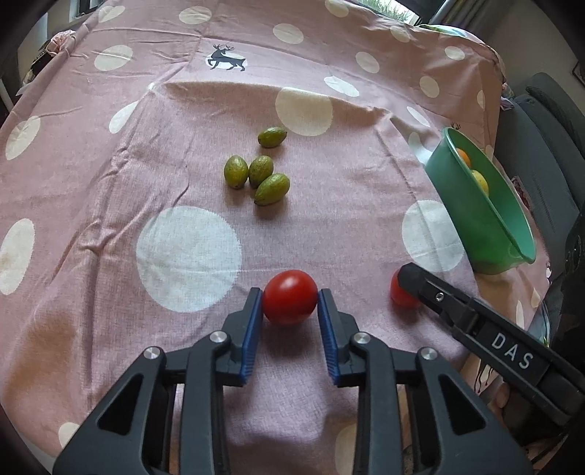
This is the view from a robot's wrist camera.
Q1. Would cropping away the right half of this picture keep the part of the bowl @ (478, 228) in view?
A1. no

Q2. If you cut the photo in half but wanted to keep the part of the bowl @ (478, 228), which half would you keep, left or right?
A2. right

